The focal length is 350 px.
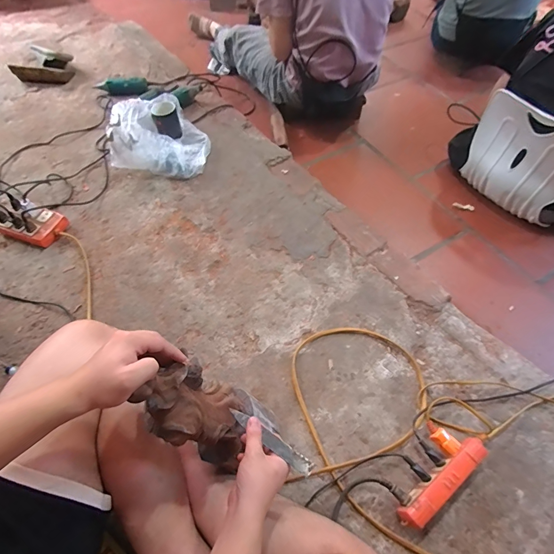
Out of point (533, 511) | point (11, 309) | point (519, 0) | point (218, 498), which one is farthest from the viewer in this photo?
point (519, 0)

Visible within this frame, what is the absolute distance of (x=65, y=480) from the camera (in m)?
0.428

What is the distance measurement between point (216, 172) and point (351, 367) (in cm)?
71.5

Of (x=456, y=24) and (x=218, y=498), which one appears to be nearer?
(x=218, y=498)

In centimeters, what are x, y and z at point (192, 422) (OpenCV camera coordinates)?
(-11.1, 19.2, 43.8)

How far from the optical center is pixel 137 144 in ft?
3.314

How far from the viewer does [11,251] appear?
894 millimetres

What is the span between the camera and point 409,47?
5.664ft

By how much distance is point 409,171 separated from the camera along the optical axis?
122.6 cm

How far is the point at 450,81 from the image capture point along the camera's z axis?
1535mm

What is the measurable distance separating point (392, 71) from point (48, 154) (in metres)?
1.441

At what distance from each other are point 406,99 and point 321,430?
1355 millimetres

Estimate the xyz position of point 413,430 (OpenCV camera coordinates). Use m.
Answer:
(0.264, 0.300, 0.666)

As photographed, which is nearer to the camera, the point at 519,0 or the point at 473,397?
the point at 473,397

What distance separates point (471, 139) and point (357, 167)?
13.30 inches

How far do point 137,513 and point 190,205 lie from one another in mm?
779

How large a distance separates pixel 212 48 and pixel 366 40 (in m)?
0.737

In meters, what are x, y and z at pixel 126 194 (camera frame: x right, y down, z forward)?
(-0.449, -0.242, 1.037)

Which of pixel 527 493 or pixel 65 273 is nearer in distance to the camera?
pixel 527 493

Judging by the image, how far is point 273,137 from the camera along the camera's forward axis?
1.219m

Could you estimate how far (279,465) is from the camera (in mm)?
454

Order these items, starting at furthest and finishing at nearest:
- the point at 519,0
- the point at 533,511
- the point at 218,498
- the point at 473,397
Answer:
the point at 519,0 → the point at 473,397 → the point at 533,511 → the point at 218,498

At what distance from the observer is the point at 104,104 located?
1279 mm
